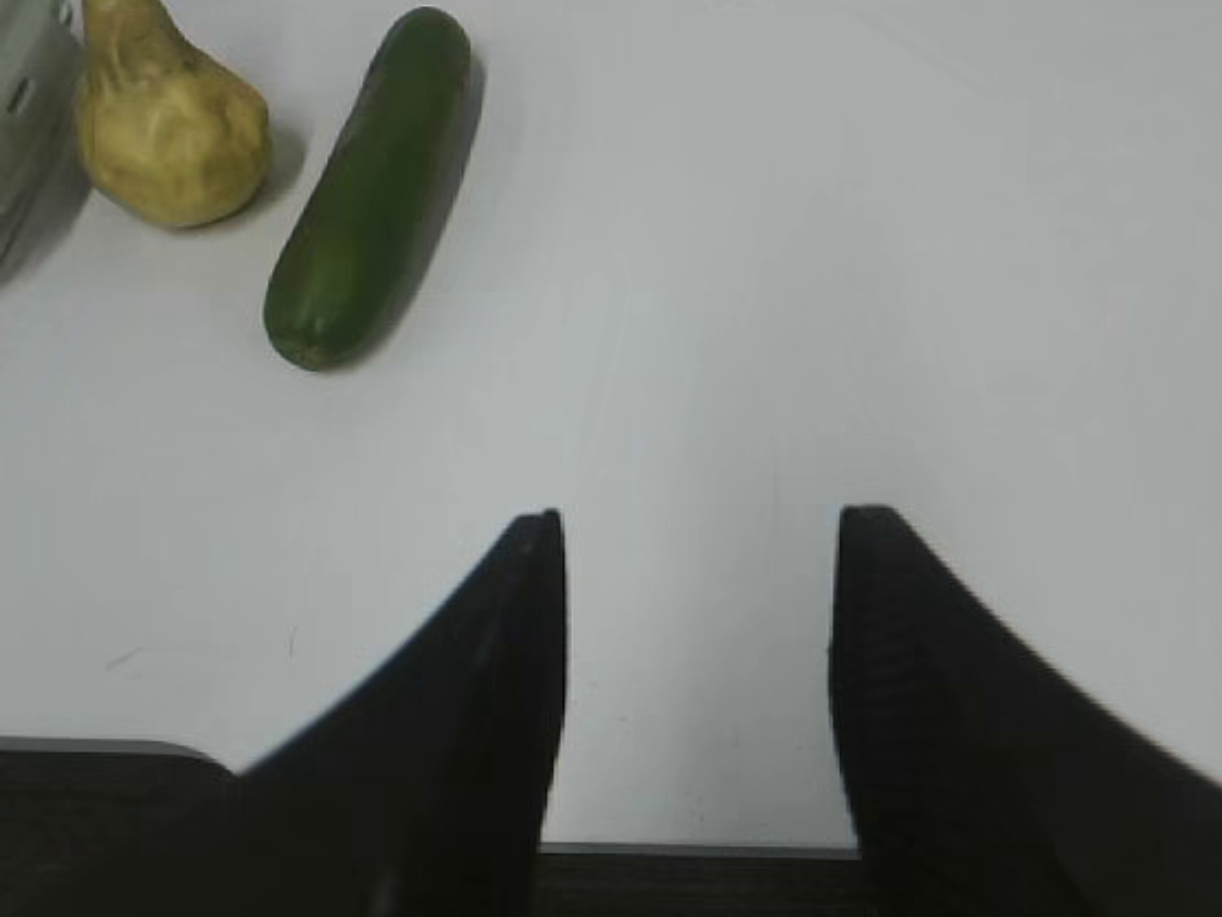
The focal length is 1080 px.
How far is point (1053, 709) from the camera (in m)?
0.080
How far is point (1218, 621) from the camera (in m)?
0.341
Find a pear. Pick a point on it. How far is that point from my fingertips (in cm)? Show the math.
Where the fingertips would meet: at (697, 584), depth ≈ 12.1 cm
Pear: at (165, 111), depth ≈ 39.0 cm
Forward = object depth - fingertip depth = 39.0 - 12.1 = 26.9 cm
Right of the fingertips ≈ -19.3 cm
Down from the fingertips ≈ -11.4 cm
Distance = √(forward² + right² + down²) = √(26.9² + (-19.3)² + (-11.4)²) = 35.0 cm
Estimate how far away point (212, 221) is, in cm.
42.4
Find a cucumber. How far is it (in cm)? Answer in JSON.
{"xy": [368, 185], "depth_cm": 39.5}
